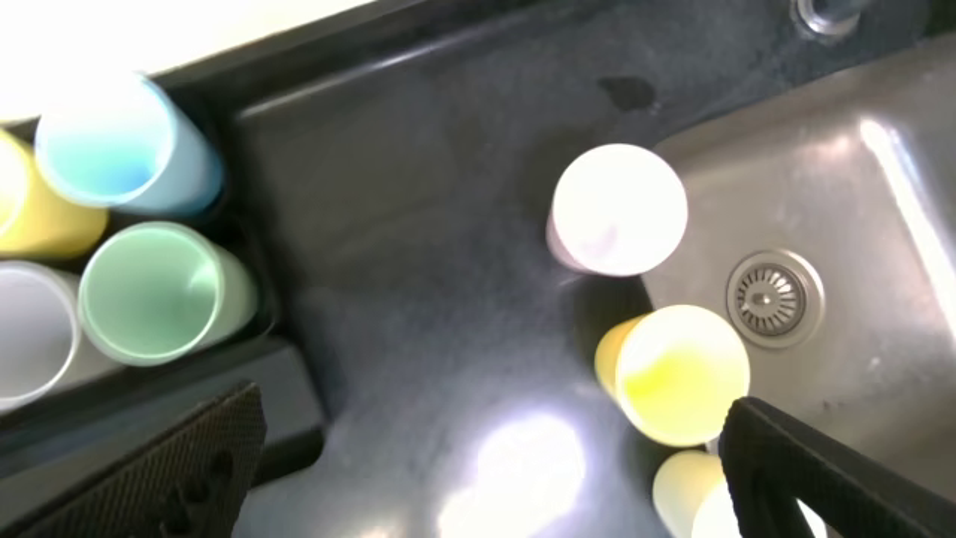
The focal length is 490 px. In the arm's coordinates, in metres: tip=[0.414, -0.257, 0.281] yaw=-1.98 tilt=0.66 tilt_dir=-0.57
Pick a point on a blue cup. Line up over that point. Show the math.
Blue cup: at (114, 142)
Spot straight below the gripper: (443, 385)
Error right in the picture ≈ -0.199 m
Error up in the picture ≈ 0.137 m
Picture right, in the arm's axes = (cos(yaw), sin(yaw)) = (cos(-1.98), sin(-1.98)) = (-0.398, -0.917)
Picture up, in the arm's axes = (-sin(yaw), cos(yaw)) = (0.917, -0.398)
Move = error right × picture right + error up × picture up = -0.199 × (-0.398, -0.917) + 0.137 × (0.917, -0.398) = (0.205, 0.128) m
Target = tip + move = (0.414, -0.257) + (0.205, 0.128) = (0.619, -0.129) m
Length of the move = √(0.205² + 0.128²) = 0.242 m
Lined up before the move (within 0.02 m)? 0.242 ≥ 0.02, so no
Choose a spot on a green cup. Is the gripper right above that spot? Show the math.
Green cup: at (157, 292)
Spot straight below the gripper: (443, 385)
Error right in the picture ≈ -0.177 m
Error up in the picture ≈ 0.054 m
Picture right, in the arm's axes = (cos(yaw), sin(yaw)) = (cos(-1.98), sin(-1.98)) = (-0.398, -0.917)
Picture up, in the arm's axes = (-sin(yaw), cos(yaw)) = (0.917, -0.398)
Move = error right × picture right + error up × picture up = -0.177 × (-0.398, -0.917) + 0.054 × (0.917, -0.398) = (0.120, 0.141) m
Target = tip + move = (0.414, -0.257) + (0.120, 0.141) = (0.534, -0.116) m
Length of the move = √(0.120² + 0.141²) = 0.185 m
Lined up (within 0.02 m)? 0.185 ≥ 0.02, so no
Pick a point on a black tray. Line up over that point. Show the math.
Black tray: at (284, 392)
Spot straight below the gripper: (443, 385)
Error right in the picture ≈ -0.111 m
Error up in the picture ≈ -0.007 m
Picture right, in the arm's axes = (cos(yaw), sin(yaw)) = (cos(-1.98), sin(-1.98)) = (-0.398, -0.917)
Picture up, in the arm's axes = (-sin(yaw), cos(yaw)) = (0.917, -0.398)
Move = error right × picture right + error up × picture up = -0.111 × (-0.398, -0.917) + (-0.007) × (0.917, -0.398) = (0.038, 0.105) m
Target = tip + move = (0.414, -0.257) + (0.038, 0.105) = (0.452, -0.152) m
Length of the move = √(0.038² + 0.105²) = 0.112 m
Lined up before the move (within 0.02 m)? 0.112 ≥ 0.02, so no
